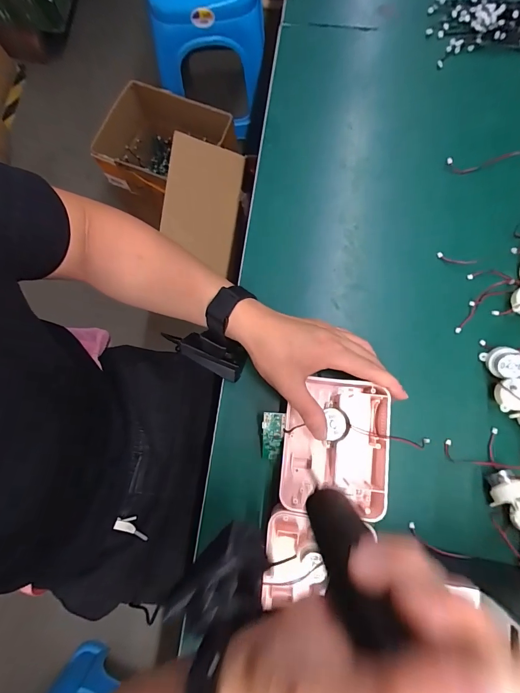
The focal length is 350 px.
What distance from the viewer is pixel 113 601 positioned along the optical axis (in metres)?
0.457

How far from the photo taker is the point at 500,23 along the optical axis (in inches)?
17.48

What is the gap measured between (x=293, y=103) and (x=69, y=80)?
130.6cm

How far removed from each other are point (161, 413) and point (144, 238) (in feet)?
0.730

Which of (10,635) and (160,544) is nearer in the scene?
(160,544)

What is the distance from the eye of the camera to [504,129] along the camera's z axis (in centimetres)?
42.8

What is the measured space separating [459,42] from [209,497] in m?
0.648

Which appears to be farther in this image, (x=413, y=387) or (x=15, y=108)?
(x=15, y=108)

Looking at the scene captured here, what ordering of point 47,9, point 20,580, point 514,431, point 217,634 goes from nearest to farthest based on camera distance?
point 217,634, point 514,431, point 20,580, point 47,9

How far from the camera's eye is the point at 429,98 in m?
0.459

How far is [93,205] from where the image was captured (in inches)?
14.57

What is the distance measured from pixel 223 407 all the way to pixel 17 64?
164.3 cm

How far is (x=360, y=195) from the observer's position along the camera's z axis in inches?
16.78

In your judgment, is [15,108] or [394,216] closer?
[394,216]

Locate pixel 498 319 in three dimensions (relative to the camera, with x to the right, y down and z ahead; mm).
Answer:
(263, -29, 382)

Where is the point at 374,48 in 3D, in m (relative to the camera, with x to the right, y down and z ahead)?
(0.158, -0.411, 0.479)

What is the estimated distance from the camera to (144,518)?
0.453 metres

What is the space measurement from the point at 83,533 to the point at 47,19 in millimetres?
1591

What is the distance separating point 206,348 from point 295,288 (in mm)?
134

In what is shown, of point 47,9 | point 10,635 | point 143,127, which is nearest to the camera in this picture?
point 10,635

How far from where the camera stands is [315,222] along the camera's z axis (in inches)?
17.01

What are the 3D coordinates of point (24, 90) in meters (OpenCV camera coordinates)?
(-0.882, -0.959, 1.300)

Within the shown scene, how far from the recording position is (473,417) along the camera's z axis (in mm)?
366
